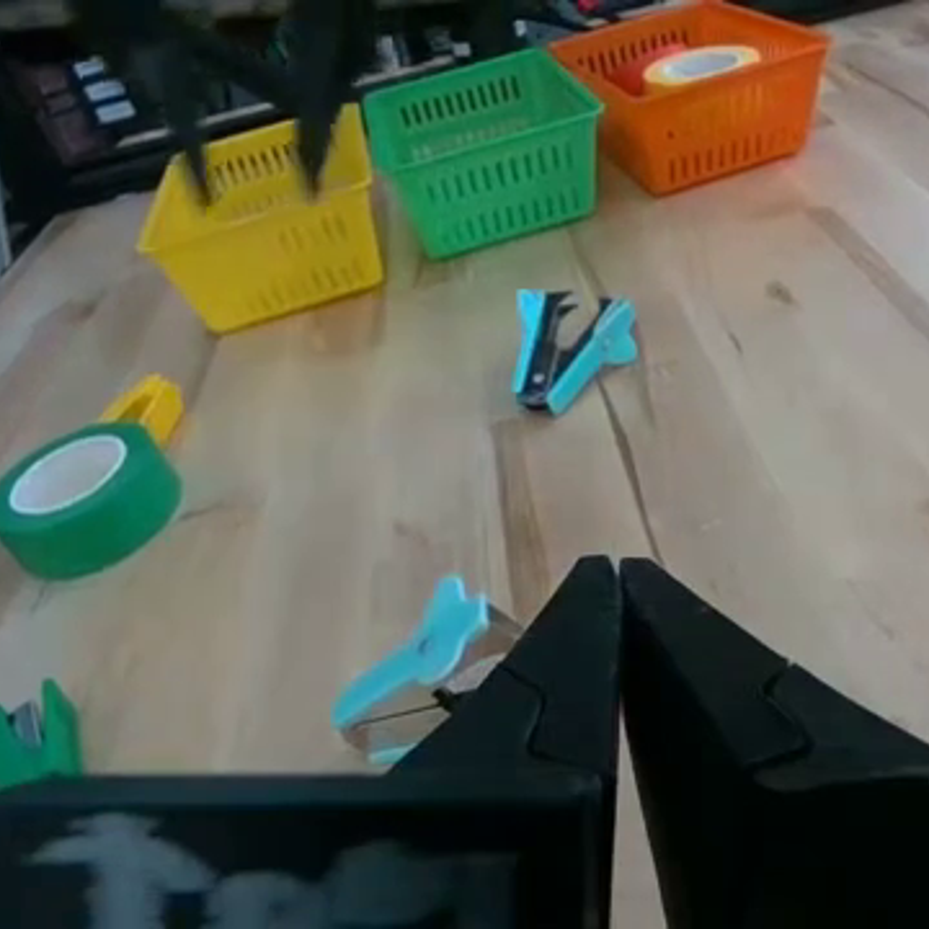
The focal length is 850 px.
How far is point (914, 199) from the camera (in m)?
0.382
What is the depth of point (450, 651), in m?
0.190
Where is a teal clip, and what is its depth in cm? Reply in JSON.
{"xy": [393, 705], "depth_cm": 19.5}
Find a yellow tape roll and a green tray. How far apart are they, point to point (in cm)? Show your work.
Yellow tape roll: at (703, 63), depth: about 43.4 cm
Green tray: at (468, 107), depth: about 51.4 cm
Gap across the image: about 13.0 cm
Depth gap = 51.4 - 43.4 = 8.0 cm
Total distance = sqrt(gap across the image^2 + depth gap^2) = sqrt(13.0^2 + 8.0^2) = 15.3 cm
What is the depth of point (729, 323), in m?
0.336
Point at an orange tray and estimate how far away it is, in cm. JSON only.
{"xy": [692, 132], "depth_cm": 41.5}
